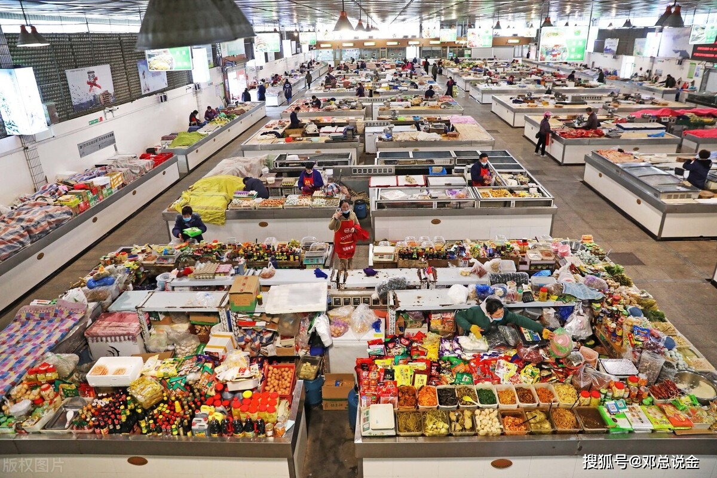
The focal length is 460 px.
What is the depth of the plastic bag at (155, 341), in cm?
632.8
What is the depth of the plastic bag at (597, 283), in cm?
655.9
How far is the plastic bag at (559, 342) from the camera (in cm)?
552.0
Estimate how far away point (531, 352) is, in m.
5.551
